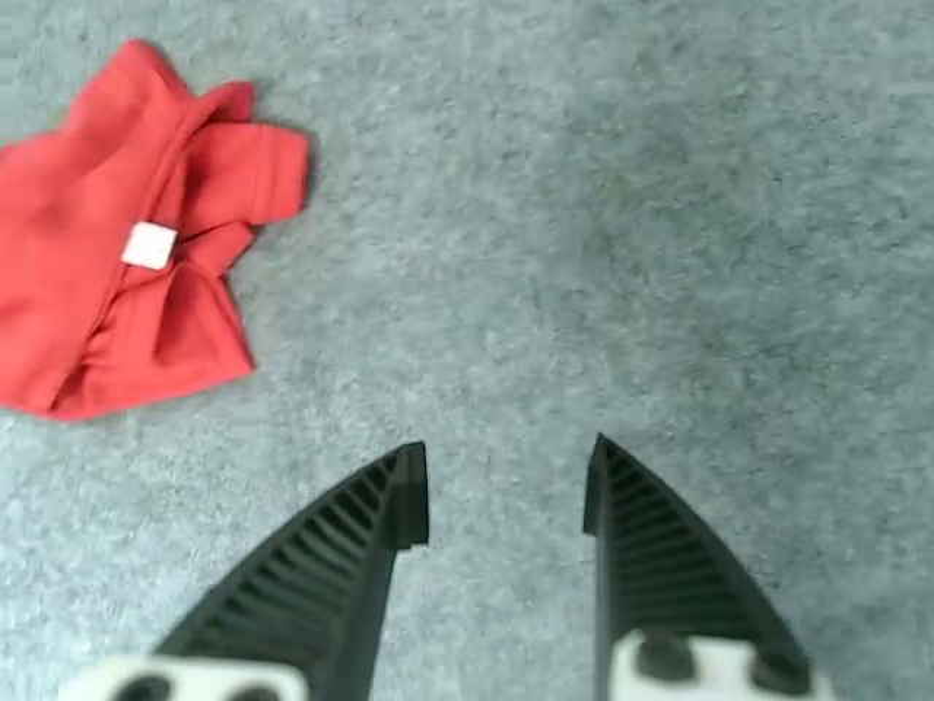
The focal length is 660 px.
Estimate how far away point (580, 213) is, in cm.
26.1
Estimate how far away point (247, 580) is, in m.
0.092
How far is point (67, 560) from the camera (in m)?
0.282
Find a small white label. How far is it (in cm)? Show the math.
Location: (151, 241)
Edge pixels: (142, 266), (156, 225)
Size in pixels = sqrt((156 - 142)^2 + (266 - 225)^2) = 43 px
Real size ≈ 1.5 cm
Depth = focal length * real size / size in pixels = 660 * 1.5 / 43 = 23.0 cm
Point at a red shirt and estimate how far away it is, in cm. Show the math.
Location: (105, 335)
Edge pixels: (154, 51), (154, 400)
Size in pixels = 400 - 51 = 349 px
Real size ≈ 14.5 cm
Depth = focal length * real size / size in pixels = 660 * 14.5 / 349 = 27.4 cm
